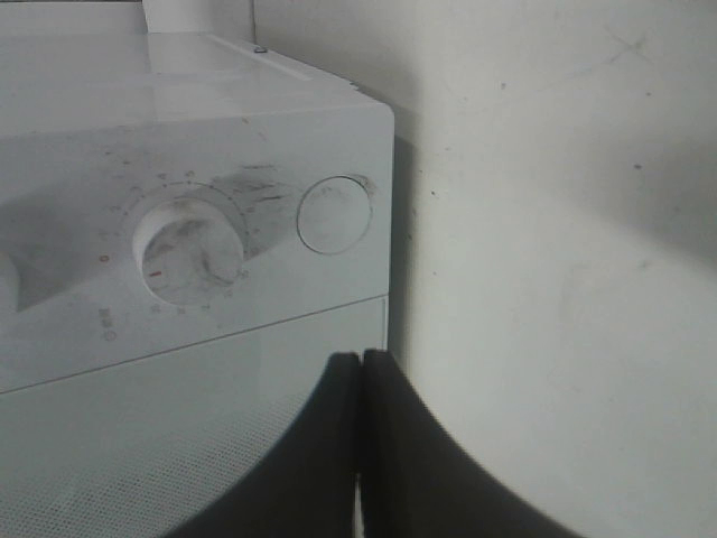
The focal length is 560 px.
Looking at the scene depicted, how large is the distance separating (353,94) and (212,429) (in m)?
0.17

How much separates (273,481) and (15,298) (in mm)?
148

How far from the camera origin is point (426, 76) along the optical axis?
24.0cm

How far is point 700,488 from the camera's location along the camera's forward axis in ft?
0.52

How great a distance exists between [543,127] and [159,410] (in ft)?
0.63

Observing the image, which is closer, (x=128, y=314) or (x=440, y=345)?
(x=128, y=314)

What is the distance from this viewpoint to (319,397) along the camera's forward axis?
9.5 cm

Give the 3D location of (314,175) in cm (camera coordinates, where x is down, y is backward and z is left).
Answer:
(-3.0, -22.9, 1.8)

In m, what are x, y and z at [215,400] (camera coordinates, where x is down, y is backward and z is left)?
(0.069, -0.253, 0.064)

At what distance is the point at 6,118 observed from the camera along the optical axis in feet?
0.63

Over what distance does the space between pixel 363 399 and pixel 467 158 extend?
0.487 feet

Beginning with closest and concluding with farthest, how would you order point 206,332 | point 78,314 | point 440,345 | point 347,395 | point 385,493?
1. point 385,493
2. point 347,395
3. point 78,314
4. point 206,332
5. point 440,345

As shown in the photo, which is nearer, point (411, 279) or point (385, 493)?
point (385, 493)

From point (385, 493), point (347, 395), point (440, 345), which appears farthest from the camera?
point (440, 345)

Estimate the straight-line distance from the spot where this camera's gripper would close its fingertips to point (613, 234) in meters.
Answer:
0.10

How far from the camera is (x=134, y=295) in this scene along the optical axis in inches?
8.45

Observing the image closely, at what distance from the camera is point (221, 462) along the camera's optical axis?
0.27 meters

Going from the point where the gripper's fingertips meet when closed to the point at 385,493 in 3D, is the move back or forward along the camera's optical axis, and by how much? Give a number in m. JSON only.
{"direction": "back", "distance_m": 0.047}

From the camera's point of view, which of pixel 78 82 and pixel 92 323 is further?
pixel 78 82

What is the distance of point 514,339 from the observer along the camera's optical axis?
0.721ft

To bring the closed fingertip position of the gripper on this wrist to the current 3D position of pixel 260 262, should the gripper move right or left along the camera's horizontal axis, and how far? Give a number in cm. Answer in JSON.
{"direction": "left", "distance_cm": 4.1}

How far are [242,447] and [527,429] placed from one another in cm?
13.4

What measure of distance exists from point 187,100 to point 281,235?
66 millimetres

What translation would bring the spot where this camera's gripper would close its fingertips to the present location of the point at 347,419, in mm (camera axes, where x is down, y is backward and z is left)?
(-4, 32, 2)

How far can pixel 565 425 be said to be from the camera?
0.20 metres

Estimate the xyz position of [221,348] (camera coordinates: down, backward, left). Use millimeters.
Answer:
(43, -242, 59)

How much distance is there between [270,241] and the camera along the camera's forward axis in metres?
0.23
